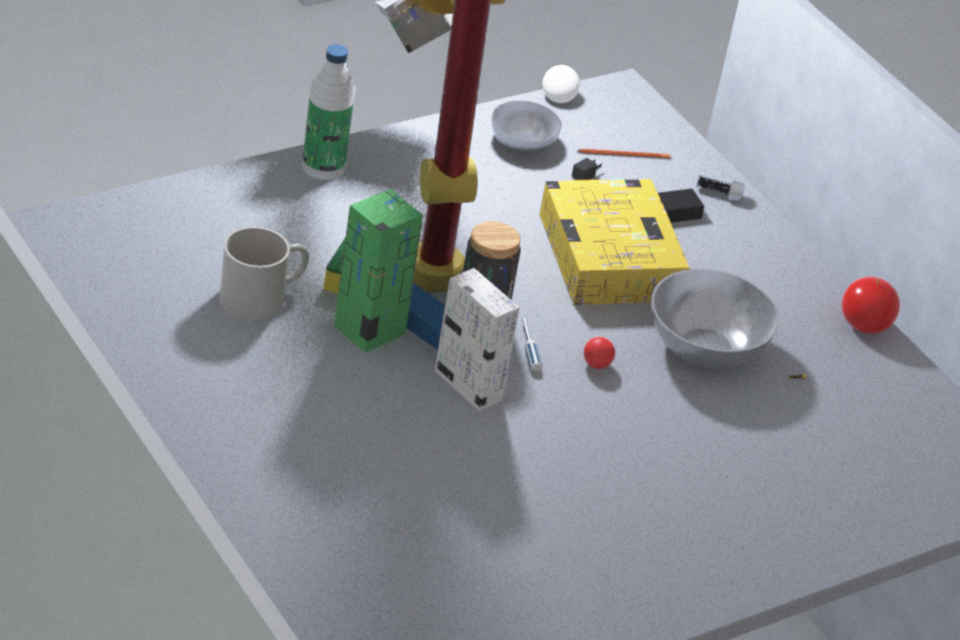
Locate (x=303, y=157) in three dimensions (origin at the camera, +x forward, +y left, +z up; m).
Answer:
(3.613, 0.254, 0.234)

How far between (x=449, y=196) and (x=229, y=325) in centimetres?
33.9

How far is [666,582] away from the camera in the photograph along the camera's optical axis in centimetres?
307.1

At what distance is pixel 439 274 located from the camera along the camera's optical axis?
3424 mm

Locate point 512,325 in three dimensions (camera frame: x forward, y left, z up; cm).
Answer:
(320.2, -4.1, -0.7)

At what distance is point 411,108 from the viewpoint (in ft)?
17.206

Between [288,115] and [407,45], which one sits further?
[288,115]

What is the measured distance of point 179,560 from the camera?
9.155 feet

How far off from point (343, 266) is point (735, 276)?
55.4 centimetres

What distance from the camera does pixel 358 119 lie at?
5.188 meters

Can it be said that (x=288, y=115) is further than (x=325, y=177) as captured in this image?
Yes

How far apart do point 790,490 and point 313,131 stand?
867 millimetres

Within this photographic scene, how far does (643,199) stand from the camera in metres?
3.575

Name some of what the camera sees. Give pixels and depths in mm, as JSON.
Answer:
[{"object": "box", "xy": [610, 239], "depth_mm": 3491}, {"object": "plug", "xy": [585, 169], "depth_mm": 3674}]

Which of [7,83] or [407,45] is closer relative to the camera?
[407,45]

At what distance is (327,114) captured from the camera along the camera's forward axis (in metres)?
3.538

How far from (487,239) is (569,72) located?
1.885 ft

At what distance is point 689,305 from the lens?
346.4cm
